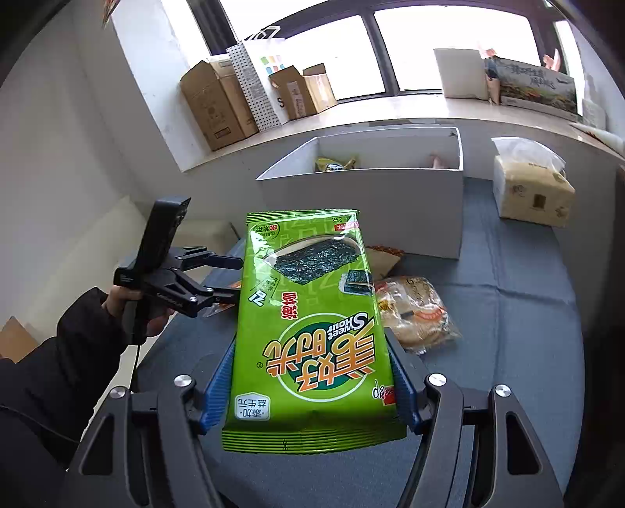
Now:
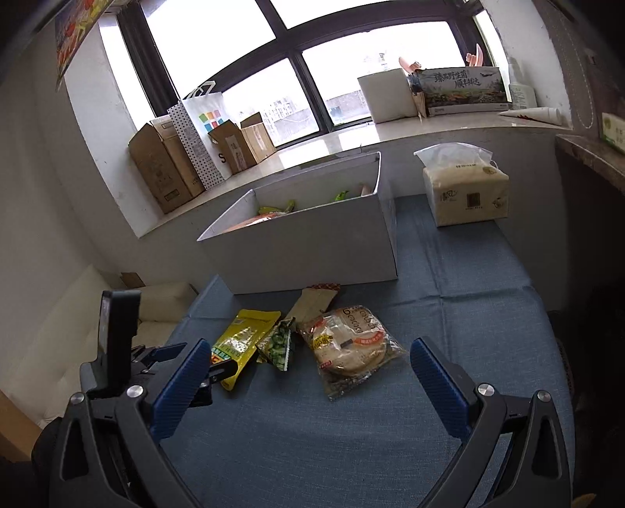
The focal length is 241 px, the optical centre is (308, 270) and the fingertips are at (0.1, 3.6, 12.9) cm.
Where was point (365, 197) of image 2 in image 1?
[447, 171]
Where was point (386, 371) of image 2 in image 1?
[440, 351]
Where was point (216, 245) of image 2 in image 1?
[275, 188]
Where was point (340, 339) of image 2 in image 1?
[402, 308]
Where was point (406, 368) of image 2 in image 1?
[458, 351]
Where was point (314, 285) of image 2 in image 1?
[375, 246]
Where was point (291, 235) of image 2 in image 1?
[364, 191]
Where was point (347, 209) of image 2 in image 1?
[425, 177]
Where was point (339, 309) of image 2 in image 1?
[403, 277]
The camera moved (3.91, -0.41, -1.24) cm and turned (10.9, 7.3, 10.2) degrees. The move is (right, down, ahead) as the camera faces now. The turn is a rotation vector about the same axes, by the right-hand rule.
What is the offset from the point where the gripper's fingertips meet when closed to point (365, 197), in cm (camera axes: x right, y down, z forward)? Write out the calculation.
Match in image 1: (447, 171)
Lens distortion: too large to triangulate
Depth ≈ 23.7 cm
Right of the camera ≈ 6.0 cm
Down from the camera ≈ -7.6 cm
From the fingertips = (right, down, depth) - fingertips = (6.0, -7.6, 23.7) - (0.1, 3.6, 12.9) = (5.9, -11.2, 10.8) cm
Would the fingertips close on that exact spot? no
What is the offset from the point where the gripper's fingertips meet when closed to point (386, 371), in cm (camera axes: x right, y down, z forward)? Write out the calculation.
Match in image 1: (440, 351)
Lens distortion: too large to triangulate
Depth ≈ 20.5 cm
Right of the camera ≈ 7.4 cm
Down from the camera ≈ 9.5 cm
From the fingertips = (right, down, depth) - fingertips = (7.4, 9.5, 20.5) - (0.1, 3.6, 12.9) = (7.3, 5.9, 7.6) cm
Would the fingertips close on that exact spot? no
